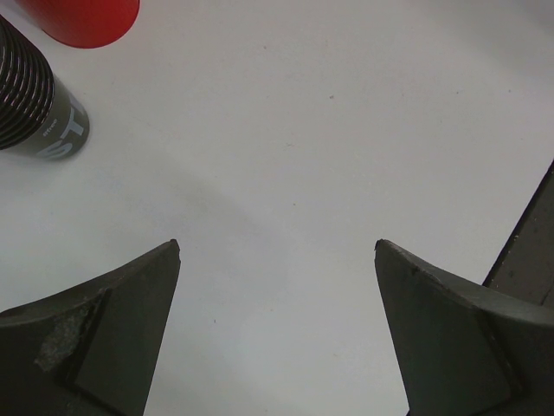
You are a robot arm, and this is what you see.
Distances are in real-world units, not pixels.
The direct distance between the spot at (226, 86) and the spot at (260, 17) works out to 84 millimeters.
The camera sees the spot at (268, 290) at a depth of 332 millimeters.
The spot at (495, 239) and the spot at (360, 402) are 222 millimeters apart.
Seen from the camera, of the spot at (133, 288) and the spot at (444, 149) the further one is the spot at (444, 149).
The spot at (260, 17) sits 355 millimeters from the camera.
The 3D distance between the spot at (444, 149) and the spot at (133, 288) comes to 356 millimeters.
Relative to the camera, the spot at (226, 86) sits at a depth of 345 millimeters.
